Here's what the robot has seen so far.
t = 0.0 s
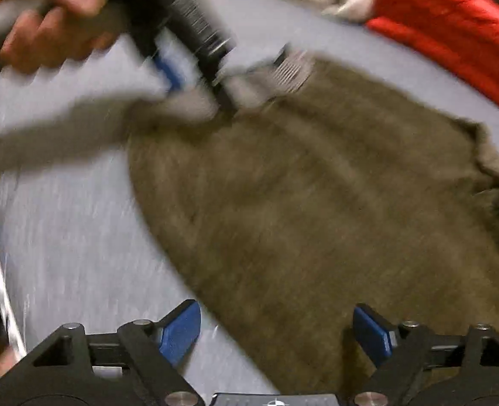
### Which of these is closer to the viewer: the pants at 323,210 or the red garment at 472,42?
The pants.

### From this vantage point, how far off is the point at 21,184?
Approx. 19.2 centimetres.

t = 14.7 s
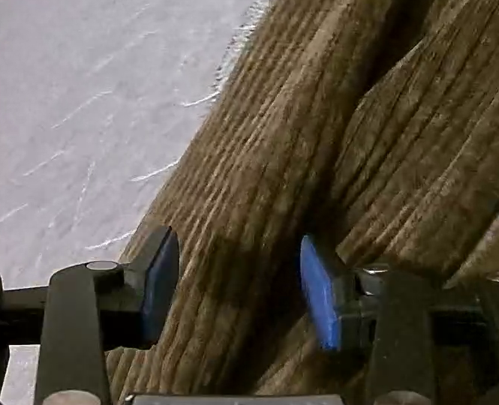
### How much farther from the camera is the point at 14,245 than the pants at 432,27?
Approx. 19.5 centimetres.

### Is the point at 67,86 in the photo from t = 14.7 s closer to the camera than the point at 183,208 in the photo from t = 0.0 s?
No.

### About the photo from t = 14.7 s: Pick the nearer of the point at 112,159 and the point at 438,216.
The point at 438,216.

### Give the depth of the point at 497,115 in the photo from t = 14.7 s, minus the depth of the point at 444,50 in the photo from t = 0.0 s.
-52.3 centimetres.

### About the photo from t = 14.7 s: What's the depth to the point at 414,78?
Approx. 17.2 centimetres.

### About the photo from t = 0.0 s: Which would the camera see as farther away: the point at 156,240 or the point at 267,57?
The point at 267,57.

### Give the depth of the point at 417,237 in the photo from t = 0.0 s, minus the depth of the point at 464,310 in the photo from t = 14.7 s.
12.2 centimetres.

